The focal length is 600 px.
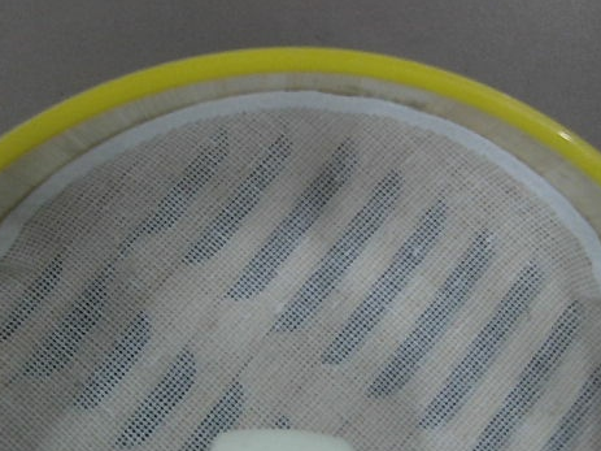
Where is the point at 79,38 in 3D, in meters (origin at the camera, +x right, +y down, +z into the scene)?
(-0.073, -0.062, 0.201)

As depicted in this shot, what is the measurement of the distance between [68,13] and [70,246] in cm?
8.7

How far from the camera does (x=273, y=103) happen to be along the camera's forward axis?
153mm

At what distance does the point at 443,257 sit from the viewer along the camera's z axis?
168mm

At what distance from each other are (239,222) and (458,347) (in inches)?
2.75

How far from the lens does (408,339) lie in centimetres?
16.6

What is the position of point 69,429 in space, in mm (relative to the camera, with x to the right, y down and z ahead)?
(-61, 53, 157)

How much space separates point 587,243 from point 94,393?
0.136 m

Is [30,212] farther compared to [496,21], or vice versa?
[496,21]

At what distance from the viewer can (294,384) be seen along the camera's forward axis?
162 mm

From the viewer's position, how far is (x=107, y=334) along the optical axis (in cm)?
16.1

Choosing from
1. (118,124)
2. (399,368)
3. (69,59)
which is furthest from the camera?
(69,59)

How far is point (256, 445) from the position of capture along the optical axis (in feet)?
0.421

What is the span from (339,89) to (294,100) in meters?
0.012

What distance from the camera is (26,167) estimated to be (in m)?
0.137

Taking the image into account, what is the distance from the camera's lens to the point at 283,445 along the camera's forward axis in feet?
0.421

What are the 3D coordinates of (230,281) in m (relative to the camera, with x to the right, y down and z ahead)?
(-0.019, 0.015, 0.165)

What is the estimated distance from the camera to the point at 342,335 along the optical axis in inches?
6.49

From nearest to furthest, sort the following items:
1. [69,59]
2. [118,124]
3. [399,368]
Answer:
[118,124], [399,368], [69,59]

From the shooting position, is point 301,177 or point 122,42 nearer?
point 301,177

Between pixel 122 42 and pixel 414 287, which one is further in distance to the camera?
pixel 122 42

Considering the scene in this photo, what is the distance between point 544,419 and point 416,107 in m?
0.092

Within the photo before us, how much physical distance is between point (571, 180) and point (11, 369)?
0.493ft
